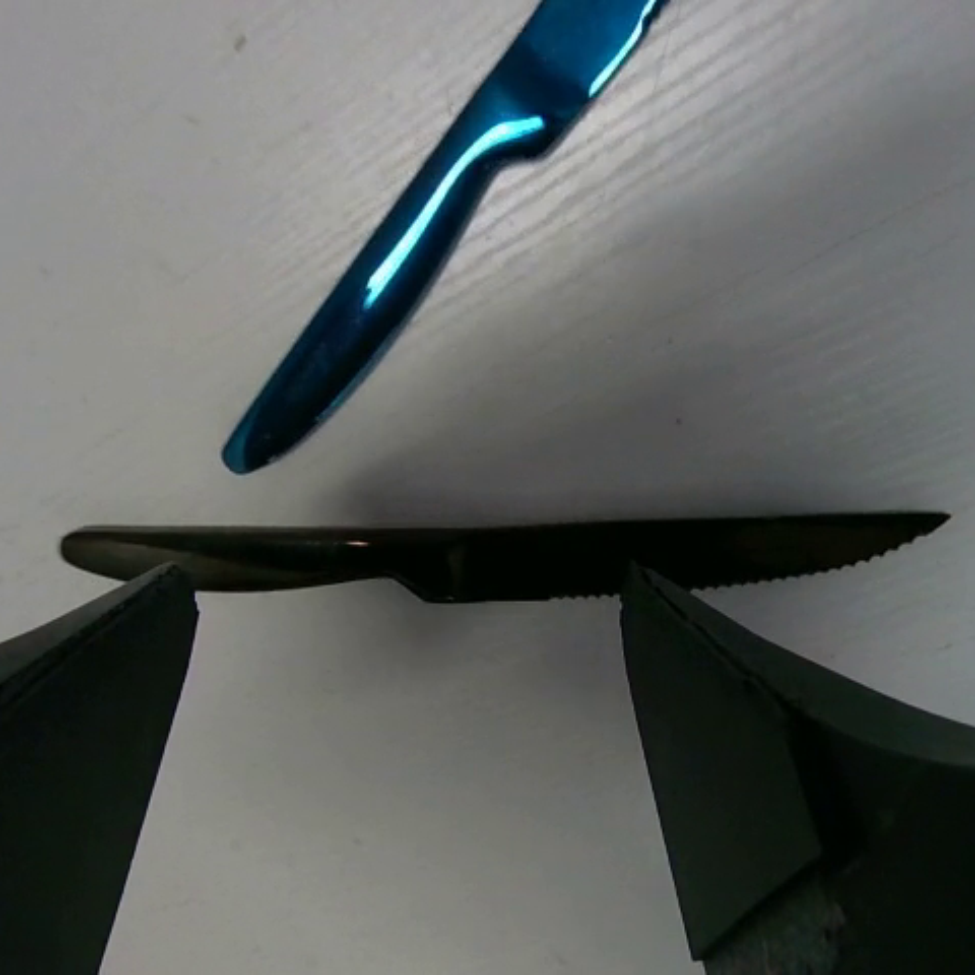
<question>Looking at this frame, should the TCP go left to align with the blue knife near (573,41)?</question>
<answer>no</answer>
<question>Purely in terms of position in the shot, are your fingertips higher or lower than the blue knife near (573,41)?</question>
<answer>lower</answer>
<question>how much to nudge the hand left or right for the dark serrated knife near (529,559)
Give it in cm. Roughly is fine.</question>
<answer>right 3</answer>
